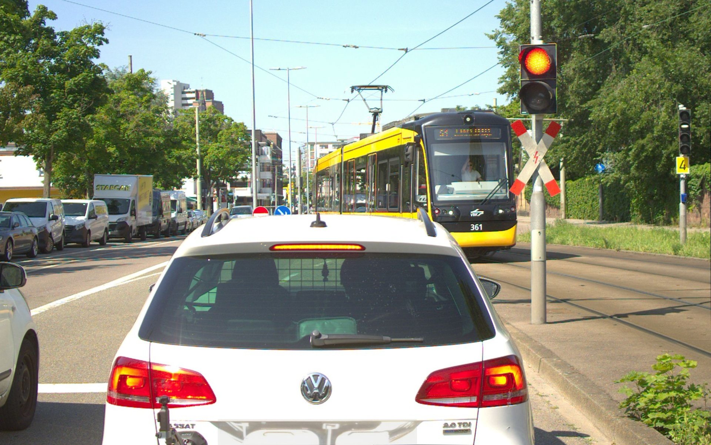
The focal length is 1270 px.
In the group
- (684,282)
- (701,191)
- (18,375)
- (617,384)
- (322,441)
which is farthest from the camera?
(701,191)

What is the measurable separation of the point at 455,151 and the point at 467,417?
2574 cm

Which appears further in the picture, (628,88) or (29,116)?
(628,88)

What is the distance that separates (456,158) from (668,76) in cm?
2387

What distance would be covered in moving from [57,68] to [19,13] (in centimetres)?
2533

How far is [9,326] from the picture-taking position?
7760mm

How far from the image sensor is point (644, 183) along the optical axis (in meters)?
55.3

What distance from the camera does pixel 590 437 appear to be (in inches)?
320

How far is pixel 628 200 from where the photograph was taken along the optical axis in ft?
213

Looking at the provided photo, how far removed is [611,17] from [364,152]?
26993 mm

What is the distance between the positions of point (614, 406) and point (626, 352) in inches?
112

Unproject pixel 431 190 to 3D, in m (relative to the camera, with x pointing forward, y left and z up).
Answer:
(30.50, -1.88, 0.65)

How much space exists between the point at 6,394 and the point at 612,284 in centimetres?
1419

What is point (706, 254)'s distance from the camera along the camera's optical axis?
27655 mm

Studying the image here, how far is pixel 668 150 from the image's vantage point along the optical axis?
2045 inches

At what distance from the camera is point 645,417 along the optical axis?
7978 mm

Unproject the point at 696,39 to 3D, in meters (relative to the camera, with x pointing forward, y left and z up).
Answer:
(52.88, -14.28, 7.40)

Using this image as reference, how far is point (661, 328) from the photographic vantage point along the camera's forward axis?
526 inches

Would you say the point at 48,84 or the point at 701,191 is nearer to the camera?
the point at 701,191

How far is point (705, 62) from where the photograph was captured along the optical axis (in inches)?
1989

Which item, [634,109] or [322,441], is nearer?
[322,441]

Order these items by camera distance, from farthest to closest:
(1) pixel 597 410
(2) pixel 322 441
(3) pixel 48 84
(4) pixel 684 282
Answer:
(3) pixel 48 84 → (4) pixel 684 282 → (1) pixel 597 410 → (2) pixel 322 441

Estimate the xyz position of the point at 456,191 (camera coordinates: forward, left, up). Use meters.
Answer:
(29.71, -2.42, 0.62)
